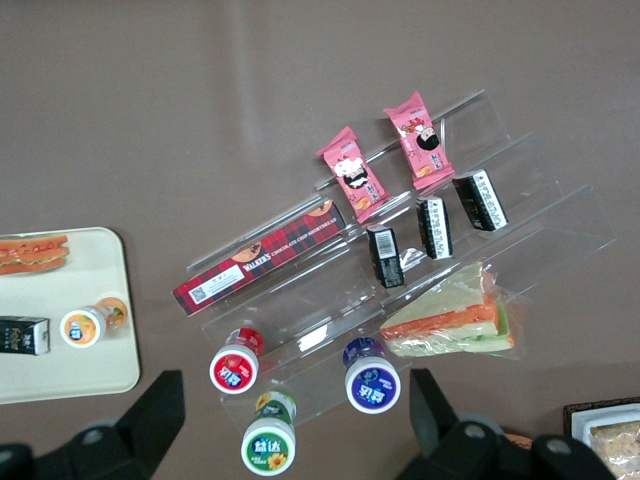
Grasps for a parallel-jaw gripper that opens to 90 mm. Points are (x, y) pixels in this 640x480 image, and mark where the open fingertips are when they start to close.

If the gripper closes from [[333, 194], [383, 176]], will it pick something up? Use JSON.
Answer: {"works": false, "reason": "blocked"}

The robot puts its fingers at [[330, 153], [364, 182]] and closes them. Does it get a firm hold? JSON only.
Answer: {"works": false, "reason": "too_narrow"}

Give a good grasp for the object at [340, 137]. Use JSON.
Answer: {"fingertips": [[330, 181], [365, 154]]}

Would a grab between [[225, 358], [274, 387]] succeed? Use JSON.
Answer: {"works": false, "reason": "finger_hits_object"}

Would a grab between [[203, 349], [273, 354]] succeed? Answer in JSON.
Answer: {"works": true}

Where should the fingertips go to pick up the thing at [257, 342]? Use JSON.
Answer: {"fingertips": [[209, 348], [266, 375]]}

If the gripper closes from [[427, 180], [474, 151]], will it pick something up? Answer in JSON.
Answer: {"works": false, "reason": "misses"}

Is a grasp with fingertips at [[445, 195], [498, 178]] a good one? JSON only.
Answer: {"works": true}

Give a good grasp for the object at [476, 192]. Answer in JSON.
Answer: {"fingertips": [[454, 212], [504, 194]]}

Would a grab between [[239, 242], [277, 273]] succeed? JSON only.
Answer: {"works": true}

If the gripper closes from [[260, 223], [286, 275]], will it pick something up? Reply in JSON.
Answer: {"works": true}

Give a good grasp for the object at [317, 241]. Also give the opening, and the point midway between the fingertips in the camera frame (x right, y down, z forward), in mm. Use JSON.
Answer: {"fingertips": [[249, 235], [274, 276]], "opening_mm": 64, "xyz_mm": [-84, 21, 523]}

